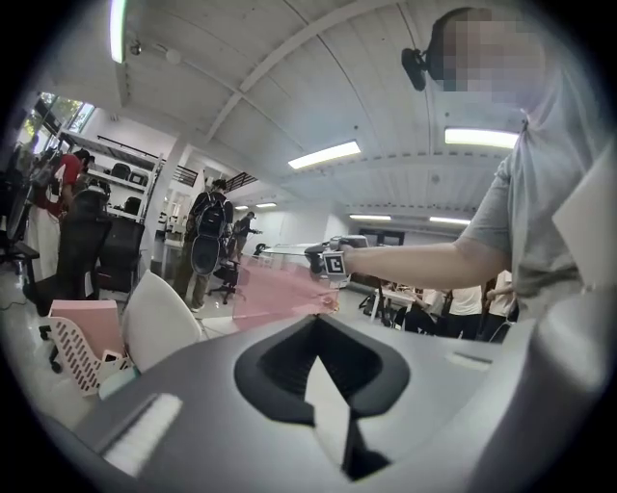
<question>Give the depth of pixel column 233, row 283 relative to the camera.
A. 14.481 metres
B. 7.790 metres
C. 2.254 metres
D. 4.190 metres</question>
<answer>C</answer>
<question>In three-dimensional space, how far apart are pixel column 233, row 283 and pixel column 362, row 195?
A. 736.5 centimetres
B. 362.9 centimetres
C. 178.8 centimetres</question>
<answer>B</answer>
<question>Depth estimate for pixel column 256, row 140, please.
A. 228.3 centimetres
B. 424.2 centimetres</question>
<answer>A</answer>
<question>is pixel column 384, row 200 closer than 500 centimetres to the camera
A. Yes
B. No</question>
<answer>A</answer>
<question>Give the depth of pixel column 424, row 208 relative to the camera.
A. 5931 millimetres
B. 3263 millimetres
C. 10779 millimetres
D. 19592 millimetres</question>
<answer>B</answer>
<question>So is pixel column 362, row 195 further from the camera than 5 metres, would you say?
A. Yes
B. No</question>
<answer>B</answer>
